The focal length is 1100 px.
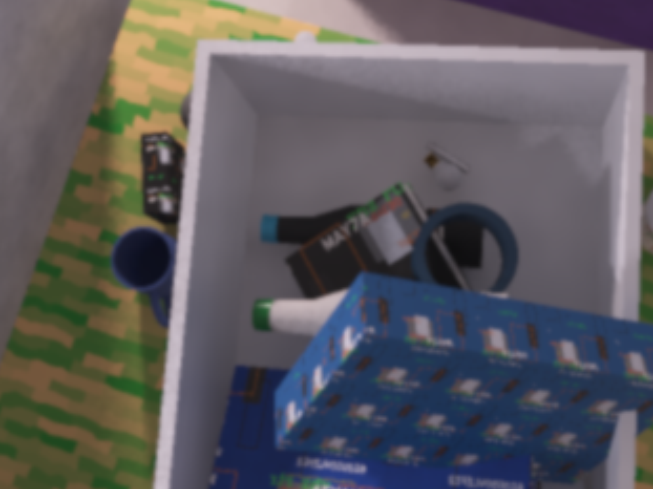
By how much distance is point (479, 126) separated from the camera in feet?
3.879

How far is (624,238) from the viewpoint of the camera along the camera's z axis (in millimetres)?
932

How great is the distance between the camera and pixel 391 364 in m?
0.828

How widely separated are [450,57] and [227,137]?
246 mm

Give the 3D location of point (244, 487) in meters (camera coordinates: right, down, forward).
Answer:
(-0.076, 0.226, 1.031)

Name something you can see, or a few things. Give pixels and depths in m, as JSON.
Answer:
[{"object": "box", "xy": [475, 380], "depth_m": 0.855}]

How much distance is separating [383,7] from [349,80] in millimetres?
995

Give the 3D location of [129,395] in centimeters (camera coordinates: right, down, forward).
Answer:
(-21.2, 16.3, 119.5)

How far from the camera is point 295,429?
911mm

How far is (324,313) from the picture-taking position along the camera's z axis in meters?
0.989

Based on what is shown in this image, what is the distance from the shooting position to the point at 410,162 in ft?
3.894

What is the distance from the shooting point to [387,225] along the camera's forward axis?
1.080m

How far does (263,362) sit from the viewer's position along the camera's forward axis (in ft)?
3.863
